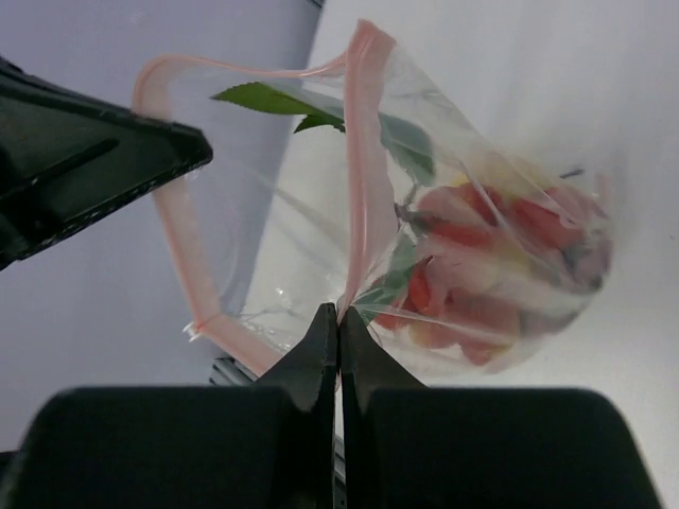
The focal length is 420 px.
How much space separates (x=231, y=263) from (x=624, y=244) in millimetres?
621

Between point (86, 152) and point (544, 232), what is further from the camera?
point (544, 232)

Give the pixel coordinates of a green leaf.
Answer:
(271,99)

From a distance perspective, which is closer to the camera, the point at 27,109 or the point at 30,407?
the point at 27,109

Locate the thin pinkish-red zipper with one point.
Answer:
[361,159]

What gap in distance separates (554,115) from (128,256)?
2.087ft

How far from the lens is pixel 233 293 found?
792mm

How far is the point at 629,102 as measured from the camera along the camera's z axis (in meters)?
0.38

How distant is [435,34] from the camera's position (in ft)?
1.80

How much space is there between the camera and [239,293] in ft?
2.60

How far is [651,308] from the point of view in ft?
1.16

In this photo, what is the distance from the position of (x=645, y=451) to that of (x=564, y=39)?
40.1 centimetres

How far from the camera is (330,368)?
0.290 feet

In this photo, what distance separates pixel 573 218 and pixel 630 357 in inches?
5.18

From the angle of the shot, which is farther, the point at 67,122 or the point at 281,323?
the point at 281,323

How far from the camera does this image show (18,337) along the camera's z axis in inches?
23.52

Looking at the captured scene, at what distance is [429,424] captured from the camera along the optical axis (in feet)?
0.10

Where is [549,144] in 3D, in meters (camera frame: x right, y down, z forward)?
(0.214, -0.119, 0.431)

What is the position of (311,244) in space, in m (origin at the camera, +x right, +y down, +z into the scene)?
(-0.052, -0.024, 0.671)
